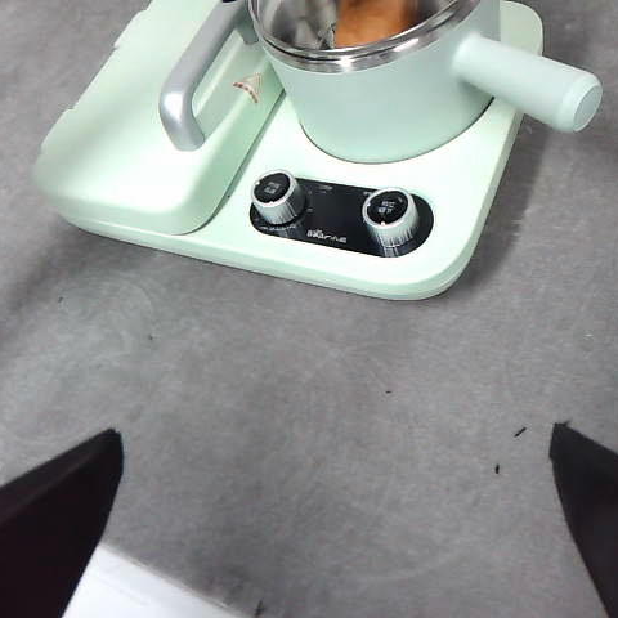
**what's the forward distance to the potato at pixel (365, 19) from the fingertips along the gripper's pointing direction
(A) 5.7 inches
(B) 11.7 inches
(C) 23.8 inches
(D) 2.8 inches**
(B)

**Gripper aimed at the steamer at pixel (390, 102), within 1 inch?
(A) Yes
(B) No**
(B)

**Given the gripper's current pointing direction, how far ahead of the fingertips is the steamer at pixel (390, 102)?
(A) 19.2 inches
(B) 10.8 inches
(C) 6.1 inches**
(B)

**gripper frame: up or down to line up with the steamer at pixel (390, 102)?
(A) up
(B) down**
(A)

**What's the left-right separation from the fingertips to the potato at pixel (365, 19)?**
0.7 inches to the right.

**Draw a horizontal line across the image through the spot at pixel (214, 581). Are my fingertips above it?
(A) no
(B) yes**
(B)

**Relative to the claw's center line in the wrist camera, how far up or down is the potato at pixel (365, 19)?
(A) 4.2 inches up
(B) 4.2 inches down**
(A)

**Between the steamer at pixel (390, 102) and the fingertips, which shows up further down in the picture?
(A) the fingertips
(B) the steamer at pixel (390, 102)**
(A)

